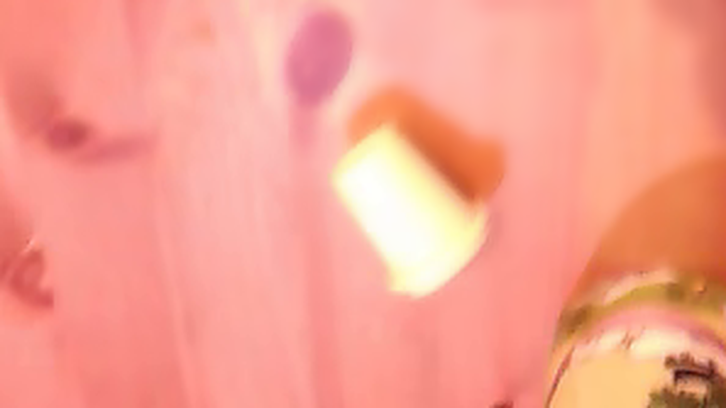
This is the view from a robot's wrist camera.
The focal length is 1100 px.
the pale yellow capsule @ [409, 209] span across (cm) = 3.0
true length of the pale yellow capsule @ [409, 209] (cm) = 4.8
